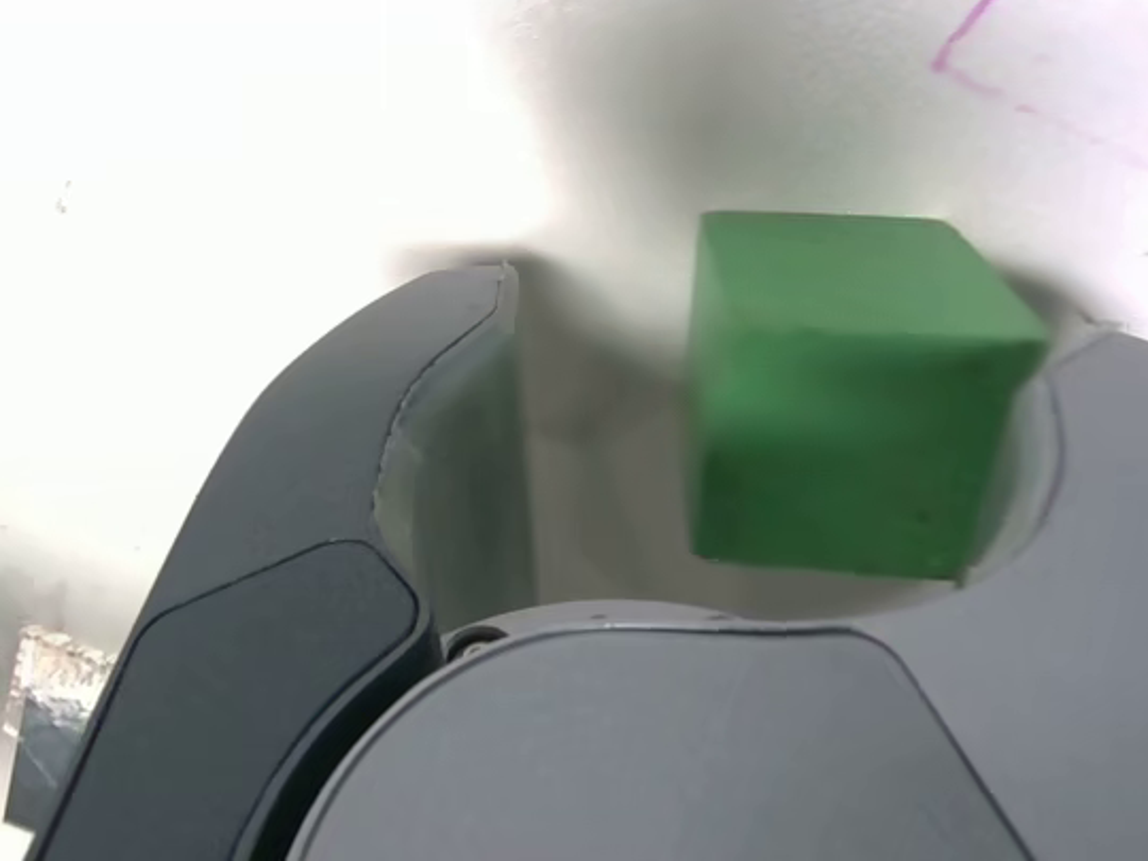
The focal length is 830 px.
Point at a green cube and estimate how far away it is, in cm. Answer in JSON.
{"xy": [868, 404], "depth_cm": 10.5}
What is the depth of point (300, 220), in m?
0.151
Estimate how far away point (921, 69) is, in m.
0.122
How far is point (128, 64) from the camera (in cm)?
14.2
